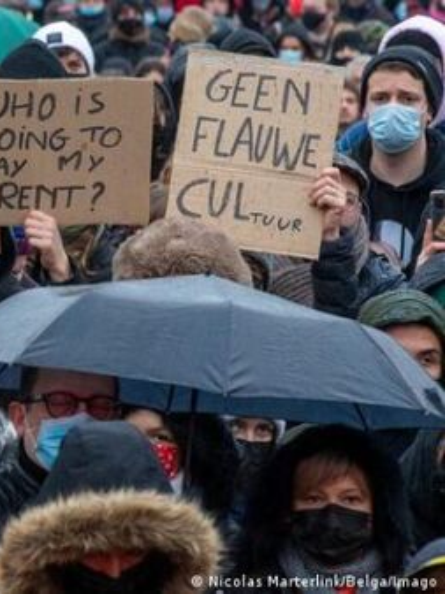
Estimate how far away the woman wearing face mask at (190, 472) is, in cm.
1599.4
